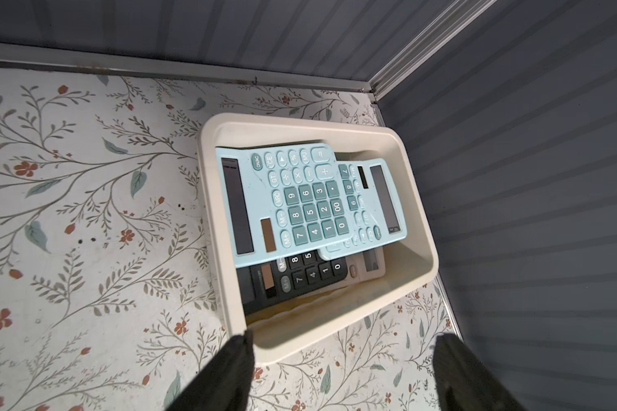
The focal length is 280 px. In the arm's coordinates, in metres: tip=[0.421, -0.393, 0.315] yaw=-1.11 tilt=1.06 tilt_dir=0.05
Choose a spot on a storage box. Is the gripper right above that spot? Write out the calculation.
Storage box: at (300, 328)
Going straight down, the gripper lands at: (185, 340)
Error right in the picture ≈ 0.073 m
Error up in the picture ≈ 0.010 m
Picture right, in the arm's axes = (cos(yaw), sin(yaw)) = (cos(-1.11), sin(-1.11)) = (0.445, -0.896)
Picture up, in the arm's axes = (-sin(yaw), cos(yaw)) = (0.896, 0.445)
Move = error right * picture right + error up * picture up = 0.073 * (0.445, -0.896) + 0.010 * (0.896, 0.445) = (0.041, -0.061) m
New position = tip + move = (0.421, -0.393) + (0.041, -0.061) = (0.462, -0.454) m
Length of the move = sqrt(0.041^2 + (-0.061)^2) = 0.073 m
Lined up (within 0.02 m)? 0.073 >= 0.02, so no
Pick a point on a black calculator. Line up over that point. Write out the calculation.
Black calculator: at (286, 278)
Going straight down, the gripper lands at: (185, 340)
Error right in the picture ≈ 0.073 m
Error up in the picture ≈ 0.057 m
Picture right, in the arm's axes = (cos(yaw), sin(yaw)) = (cos(-1.11), sin(-1.11)) = (0.445, -0.896)
Picture up, in the arm's axes = (-sin(yaw), cos(yaw)) = (0.896, 0.445)
Move = error right * picture right + error up * picture up = 0.073 * (0.445, -0.896) + 0.057 * (0.896, 0.445) = (0.084, -0.040) m
New position = tip + move = (0.421, -0.393) + (0.084, -0.040) = (0.505, -0.433) m
Length of the move = sqrt(0.084^2 + (-0.040)^2) = 0.093 m
Lined up already (within 0.02 m)? 0.093 >= 0.02, so no
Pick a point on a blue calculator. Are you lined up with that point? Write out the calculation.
Blue calculator: at (305, 201)
Going straight down, the gripper lands at: (185, 340)
Error right in the picture ≈ 0.072 m
Error up in the picture ≈ 0.131 m
Picture right, in the arm's axes = (cos(yaw), sin(yaw)) = (cos(-1.11), sin(-1.11)) = (0.445, -0.896)
Picture up, in the arm's axes = (-sin(yaw), cos(yaw)) = (0.896, 0.445)
Move = error right * picture right + error up * picture up = 0.072 * (0.445, -0.896) + 0.131 * (0.896, 0.445) = (0.149, -0.006) m
New position = tip + move = (0.421, -0.393) + (0.149, -0.006) = (0.570, -0.399) m
Length of the move = sqrt(0.149^2 + (-0.006)^2) = 0.149 m
Lined up (within 0.02 m)? 0.149 >= 0.02, so no
